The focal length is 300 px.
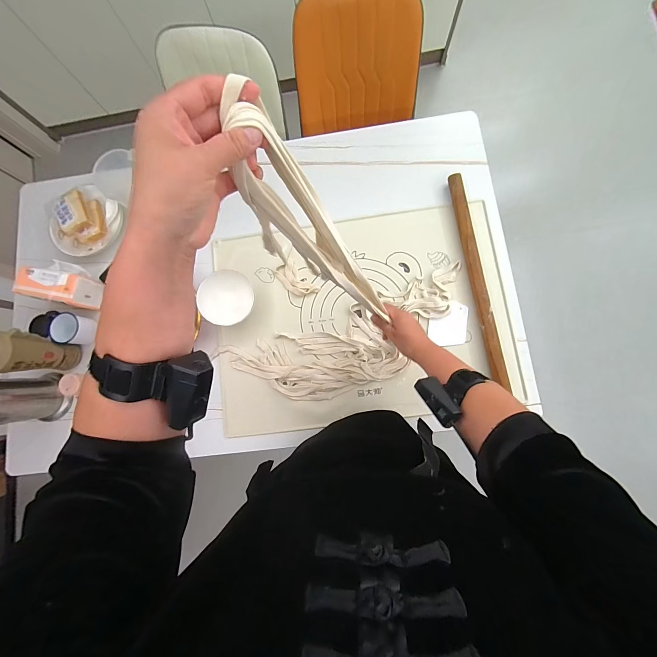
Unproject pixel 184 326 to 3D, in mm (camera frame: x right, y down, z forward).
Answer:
(-129, -2, 267)

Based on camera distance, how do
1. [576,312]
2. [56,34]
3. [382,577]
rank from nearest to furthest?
[382,577]
[56,34]
[576,312]

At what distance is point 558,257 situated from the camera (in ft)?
5.400

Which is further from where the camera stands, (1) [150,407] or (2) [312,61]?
(2) [312,61]

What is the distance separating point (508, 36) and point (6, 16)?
212.6 cm

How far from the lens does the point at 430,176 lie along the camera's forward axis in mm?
737

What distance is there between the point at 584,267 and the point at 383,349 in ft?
5.170

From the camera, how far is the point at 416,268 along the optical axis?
2.353 feet

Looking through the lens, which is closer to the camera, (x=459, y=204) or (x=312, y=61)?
(x=459, y=204)

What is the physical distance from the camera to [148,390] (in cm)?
25.6

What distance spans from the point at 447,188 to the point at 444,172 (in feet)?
0.127

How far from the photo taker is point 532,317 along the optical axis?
1893 mm

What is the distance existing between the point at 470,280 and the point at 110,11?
174.4 cm

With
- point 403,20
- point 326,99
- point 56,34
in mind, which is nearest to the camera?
point 403,20

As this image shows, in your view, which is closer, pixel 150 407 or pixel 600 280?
pixel 150 407

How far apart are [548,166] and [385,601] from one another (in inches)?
80.58

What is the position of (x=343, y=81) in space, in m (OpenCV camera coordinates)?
(0.046, -0.766, 0.922)

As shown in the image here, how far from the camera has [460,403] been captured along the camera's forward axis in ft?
1.329

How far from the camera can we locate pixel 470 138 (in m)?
0.753

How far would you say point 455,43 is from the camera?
150.7 cm

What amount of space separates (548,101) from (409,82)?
1.026 meters

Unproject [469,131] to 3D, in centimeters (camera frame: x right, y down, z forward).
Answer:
(35.8, -50.1, 75.6)

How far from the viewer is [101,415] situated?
0.822 ft
